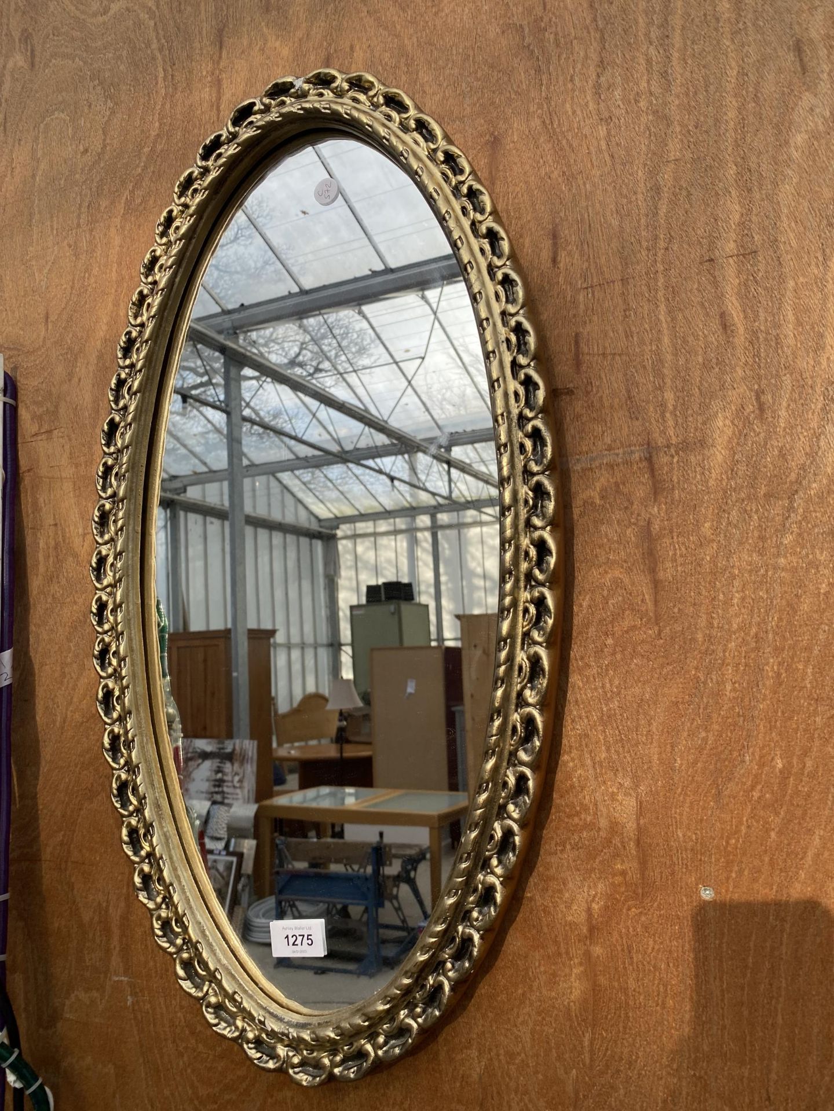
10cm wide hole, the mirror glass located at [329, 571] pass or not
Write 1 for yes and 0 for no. 0
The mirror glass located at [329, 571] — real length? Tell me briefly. At full length, the mirror glass located at [329, 571] measures close to 60.7cm.
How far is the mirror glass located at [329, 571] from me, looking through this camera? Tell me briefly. In this image, the depth of the mirror glass located at [329, 571] is roughly 100.9cm.
